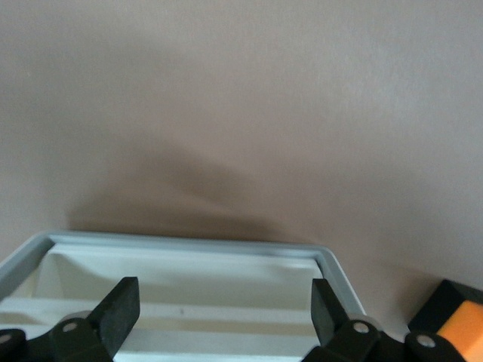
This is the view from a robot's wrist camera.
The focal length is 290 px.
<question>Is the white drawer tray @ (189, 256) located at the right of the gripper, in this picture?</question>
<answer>No.</answer>
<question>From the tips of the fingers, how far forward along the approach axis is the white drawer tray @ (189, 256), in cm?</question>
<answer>10.7 cm.</answer>
